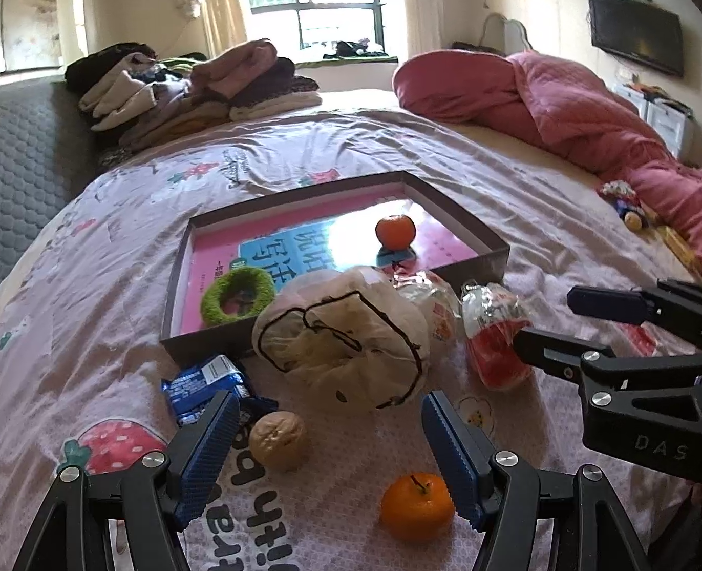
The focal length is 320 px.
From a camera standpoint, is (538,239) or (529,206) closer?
(538,239)

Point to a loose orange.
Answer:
(418, 507)

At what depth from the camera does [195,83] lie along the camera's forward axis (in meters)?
1.011

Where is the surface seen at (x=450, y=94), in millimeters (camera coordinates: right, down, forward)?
(294, -559, 769)

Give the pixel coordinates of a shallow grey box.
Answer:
(489, 255)

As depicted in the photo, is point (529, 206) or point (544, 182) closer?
point (529, 206)

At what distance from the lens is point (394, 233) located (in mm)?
302

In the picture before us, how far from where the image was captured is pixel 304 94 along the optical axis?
1.135 metres

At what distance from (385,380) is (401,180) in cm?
34.1

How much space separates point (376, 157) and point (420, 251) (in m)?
0.320

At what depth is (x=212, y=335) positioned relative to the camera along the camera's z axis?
0.209 meters

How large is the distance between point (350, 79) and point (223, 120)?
6.385 feet

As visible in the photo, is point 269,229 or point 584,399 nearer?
point 584,399

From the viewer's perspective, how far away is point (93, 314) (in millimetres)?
265

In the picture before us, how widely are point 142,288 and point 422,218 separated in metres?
0.333

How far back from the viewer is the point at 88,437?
157 millimetres

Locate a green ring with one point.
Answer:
(237, 296)

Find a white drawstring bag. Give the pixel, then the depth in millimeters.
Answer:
(343,340), 187 millimeters

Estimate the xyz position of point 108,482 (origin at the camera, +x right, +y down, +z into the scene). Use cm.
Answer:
(-6.6, 5.2, 5.4)

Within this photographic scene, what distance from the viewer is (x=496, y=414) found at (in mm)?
177

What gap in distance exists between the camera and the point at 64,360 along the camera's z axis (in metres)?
0.216

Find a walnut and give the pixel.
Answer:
(279,440)

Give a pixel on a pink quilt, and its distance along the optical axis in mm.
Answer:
[569,108], 526 mm
